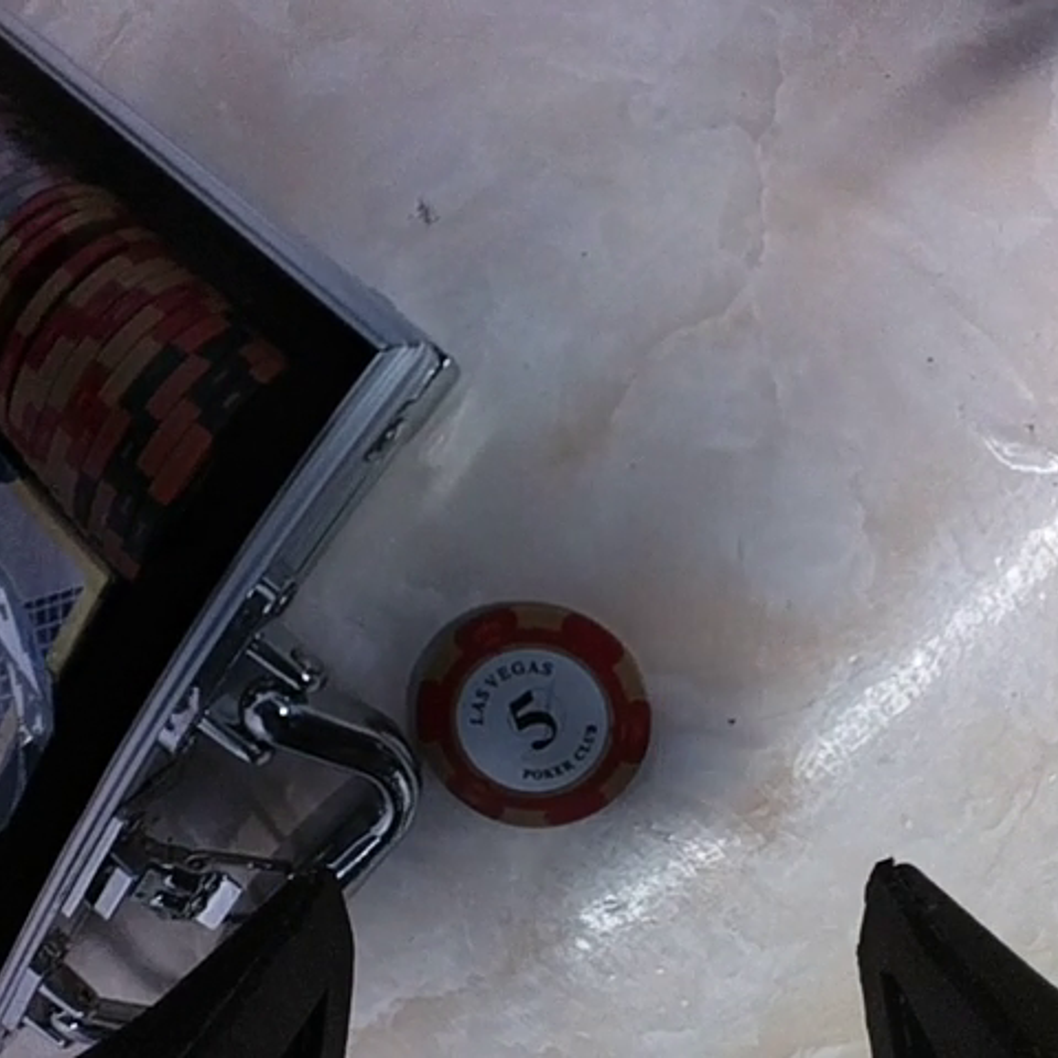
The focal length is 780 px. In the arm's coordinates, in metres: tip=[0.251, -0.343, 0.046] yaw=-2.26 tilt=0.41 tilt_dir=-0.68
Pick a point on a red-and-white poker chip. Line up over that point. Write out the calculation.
Red-and-white poker chip: pixel (530, 704)
Spot straight below the gripper: (601, 813)
Gap right in the image ~ -0.012 m
Gap up in the image ~ 0.020 m
Image right, in the arm's axes = (cos(yaw), sin(yaw)) = (cos(-2.26), sin(-2.26)) = (-0.636, -0.772)
Image up, in the arm's axes = (-sin(yaw), cos(yaw)) = (0.772, -0.636)
Move = gap right * image right + gap up * image up = -0.012 * (-0.636, -0.772) + 0.020 * (0.772, -0.636) = (0.023, -0.003) m
Target = tip + move = (0.251, -0.343) + (0.023, -0.003) = (0.274, -0.346) m
Length of the move = sqrt(0.023**2 + (-0.003)**2) = 0.023 m
Lined up to begin with (within 0.02 m)? 0.023 >= 0.02, so no
